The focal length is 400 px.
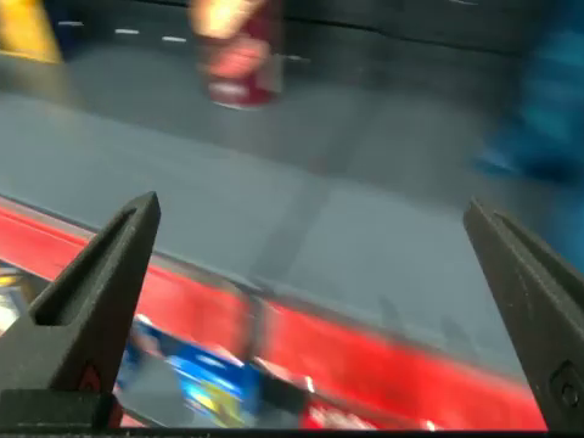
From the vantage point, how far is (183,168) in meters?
0.33

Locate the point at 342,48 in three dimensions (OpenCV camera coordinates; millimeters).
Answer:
(55, -189, 439)

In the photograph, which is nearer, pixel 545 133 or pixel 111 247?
pixel 111 247

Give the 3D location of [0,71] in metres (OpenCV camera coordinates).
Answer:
(-0.348, -0.177, 0.467)

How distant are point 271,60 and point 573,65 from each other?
244mm

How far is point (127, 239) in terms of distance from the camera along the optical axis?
0.316 feet

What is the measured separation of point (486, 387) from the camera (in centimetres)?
22.1

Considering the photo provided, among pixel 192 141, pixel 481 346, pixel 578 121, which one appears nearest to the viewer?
pixel 481 346

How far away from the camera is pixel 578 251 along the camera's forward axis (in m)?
0.24

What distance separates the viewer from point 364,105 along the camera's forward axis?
0.41m

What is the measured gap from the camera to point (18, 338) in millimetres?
71

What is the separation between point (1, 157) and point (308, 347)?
0.30 meters

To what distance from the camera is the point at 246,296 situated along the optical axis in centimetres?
25.0

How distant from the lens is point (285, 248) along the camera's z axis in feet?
0.87

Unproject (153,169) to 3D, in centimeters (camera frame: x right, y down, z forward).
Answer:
(-11.4, -4.1, 32.7)

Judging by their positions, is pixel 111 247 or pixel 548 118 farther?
pixel 548 118

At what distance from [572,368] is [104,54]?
57.1 cm

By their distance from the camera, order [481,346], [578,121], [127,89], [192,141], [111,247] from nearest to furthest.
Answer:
[111,247]
[481,346]
[578,121]
[192,141]
[127,89]

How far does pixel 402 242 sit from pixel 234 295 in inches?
4.62

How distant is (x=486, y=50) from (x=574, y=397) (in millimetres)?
393

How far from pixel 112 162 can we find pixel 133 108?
93 millimetres

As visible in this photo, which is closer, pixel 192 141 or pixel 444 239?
pixel 444 239

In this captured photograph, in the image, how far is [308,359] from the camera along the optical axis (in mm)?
253
